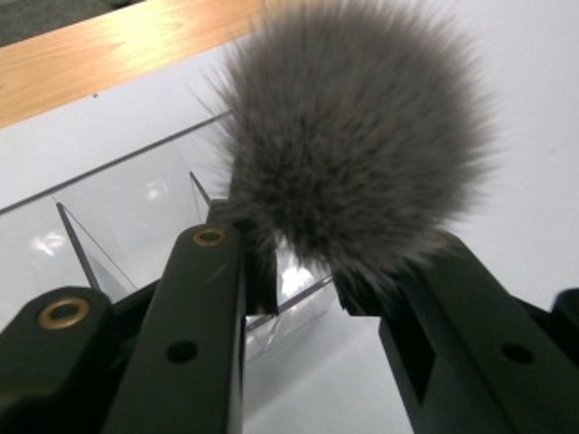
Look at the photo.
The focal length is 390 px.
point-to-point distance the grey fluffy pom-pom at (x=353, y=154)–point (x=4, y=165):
9.2 inches
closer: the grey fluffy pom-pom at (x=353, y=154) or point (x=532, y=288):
the grey fluffy pom-pom at (x=353, y=154)
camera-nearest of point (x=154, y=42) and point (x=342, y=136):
point (x=342, y=136)
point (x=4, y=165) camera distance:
8.7 inches
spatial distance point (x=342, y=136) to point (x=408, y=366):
1.8 inches
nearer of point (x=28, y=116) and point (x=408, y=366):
point (x=408, y=366)
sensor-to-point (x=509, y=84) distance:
11.4 inches
